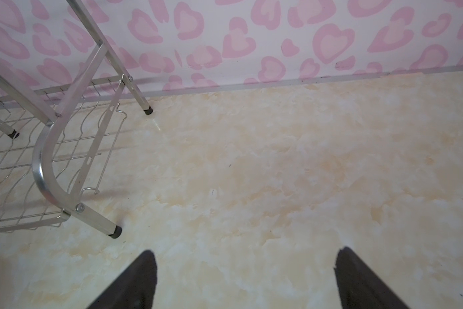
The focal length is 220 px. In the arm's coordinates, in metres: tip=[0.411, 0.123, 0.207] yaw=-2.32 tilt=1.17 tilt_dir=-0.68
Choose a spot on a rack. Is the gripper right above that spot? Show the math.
Rack: pixel (40, 146)
Spot straight below the gripper: (272, 306)
Gap right in the picture: about -0.218 m
Gap up in the picture: about 0.120 m
Picture right, in the arm's axes = (cos(yaw), sin(yaw)) = (cos(-2.32), sin(-2.32)) = (-0.681, -0.732)
Picture up, in the arm's axes = (-sin(yaw), cos(yaw)) = (0.732, -0.681)
Move = gap right * picture right + gap up * picture up = -0.218 * (-0.681, -0.732) + 0.120 * (0.732, -0.681) = (0.236, 0.078) m
New position = tip + move = (0.411, 0.123) + (0.236, 0.078) = (0.647, 0.201) m
Length of the move = sqrt(0.236^2 + 0.078^2) = 0.249 m
Lined up (within 0.02 m)? 0.249 >= 0.02, so no
